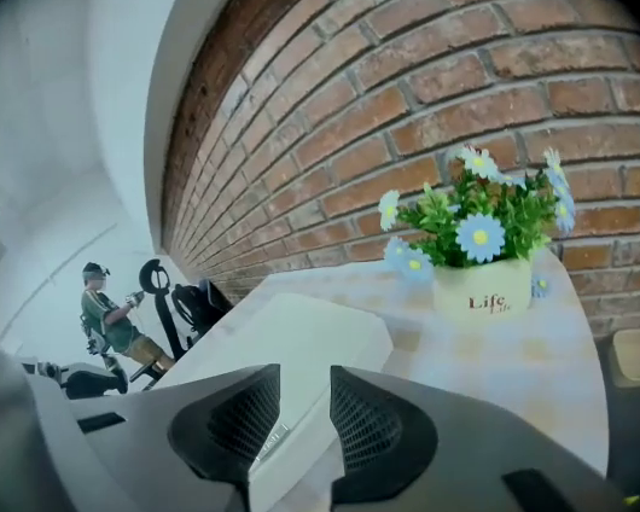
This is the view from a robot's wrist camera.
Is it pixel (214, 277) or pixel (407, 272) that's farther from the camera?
pixel (214, 277)

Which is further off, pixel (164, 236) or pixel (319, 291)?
pixel (164, 236)

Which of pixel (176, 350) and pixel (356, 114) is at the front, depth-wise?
pixel (356, 114)

